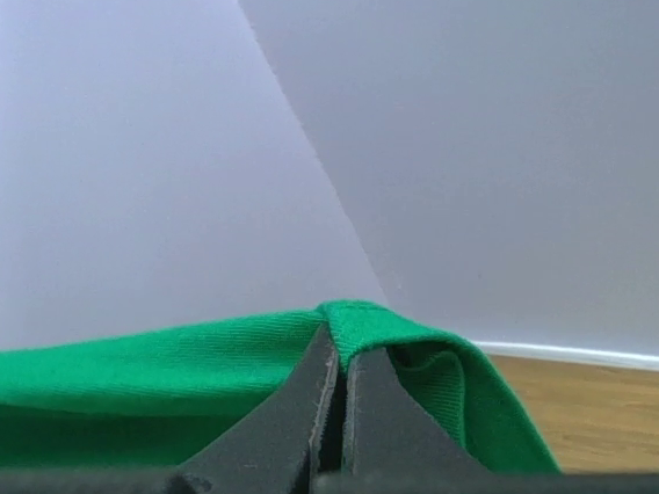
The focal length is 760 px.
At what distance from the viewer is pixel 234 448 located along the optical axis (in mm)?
87

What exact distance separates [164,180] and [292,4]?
30.1 cm

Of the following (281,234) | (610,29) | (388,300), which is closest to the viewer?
(610,29)

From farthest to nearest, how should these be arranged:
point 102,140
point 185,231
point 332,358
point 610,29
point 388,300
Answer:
point 388,300 → point 185,231 → point 102,140 → point 610,29 → point 332,358

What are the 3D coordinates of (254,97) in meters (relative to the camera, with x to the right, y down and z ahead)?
(-0.109, -0.222, 1.133)

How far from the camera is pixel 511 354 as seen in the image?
1.156m

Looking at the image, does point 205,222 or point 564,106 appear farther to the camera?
point 205,222

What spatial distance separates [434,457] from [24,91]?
933mm

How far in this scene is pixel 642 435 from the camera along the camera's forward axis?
902 mm

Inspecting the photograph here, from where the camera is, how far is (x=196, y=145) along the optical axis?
1064 millimetres

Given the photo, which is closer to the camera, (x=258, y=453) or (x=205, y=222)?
(x=258, y=453)

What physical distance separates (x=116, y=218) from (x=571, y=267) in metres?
0.604

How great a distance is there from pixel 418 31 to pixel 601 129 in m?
0.258

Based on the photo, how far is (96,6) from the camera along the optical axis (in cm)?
97.4

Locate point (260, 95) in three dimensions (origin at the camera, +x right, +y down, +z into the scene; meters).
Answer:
(-0.101, -0.227, 1.140)

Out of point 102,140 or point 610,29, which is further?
point 102,140

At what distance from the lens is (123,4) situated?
0.998 meters

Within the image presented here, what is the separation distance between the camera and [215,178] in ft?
3.554

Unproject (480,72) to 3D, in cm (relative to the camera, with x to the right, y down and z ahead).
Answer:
(18.7, -21.5, 92.0)

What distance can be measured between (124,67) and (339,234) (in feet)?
1.411

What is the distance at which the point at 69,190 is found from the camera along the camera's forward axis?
943 mm

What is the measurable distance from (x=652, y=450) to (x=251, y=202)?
2.086 feet

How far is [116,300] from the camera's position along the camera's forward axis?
981mm
